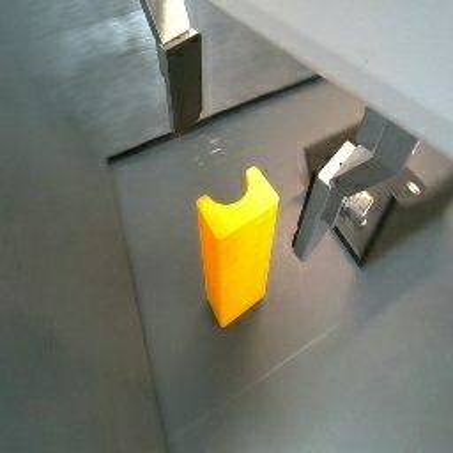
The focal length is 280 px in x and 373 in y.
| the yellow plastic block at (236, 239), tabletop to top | 10.0 centimetres |
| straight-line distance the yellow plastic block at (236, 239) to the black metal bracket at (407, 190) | 23.7 centimetres |
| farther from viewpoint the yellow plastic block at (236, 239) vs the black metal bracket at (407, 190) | the black metal bracket |
